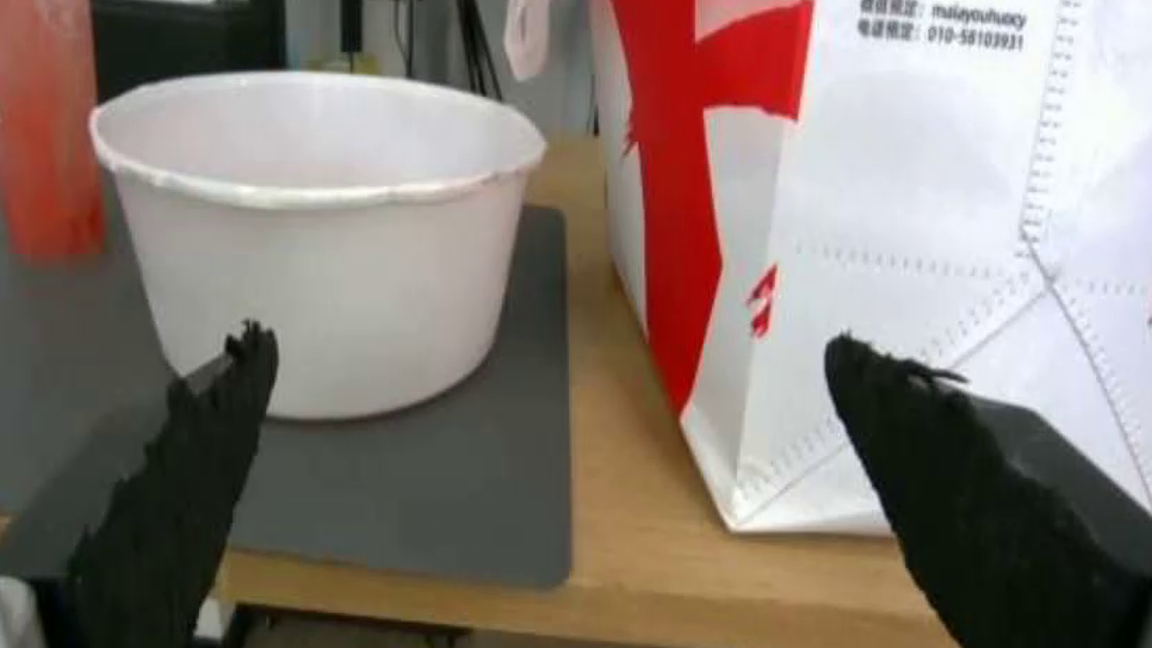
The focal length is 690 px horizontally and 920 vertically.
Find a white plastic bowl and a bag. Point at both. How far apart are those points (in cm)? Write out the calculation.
White plastic bowl: pixel (335, 209), depth ≈ 27.6 cm
Bag: pixel (887, 69), depth ≈ 24.0 cm
Difference in the image plane ≈ 20.6 cm
Depth difference = 27.6 - 24.0 = 3.6 cm
Distance = √(difference in the image plane² + depth difference²) = √(20.6² + 3.6²) = 20.9 cm
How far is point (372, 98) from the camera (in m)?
0.468
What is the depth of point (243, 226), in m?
0.278
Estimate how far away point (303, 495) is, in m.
0.292
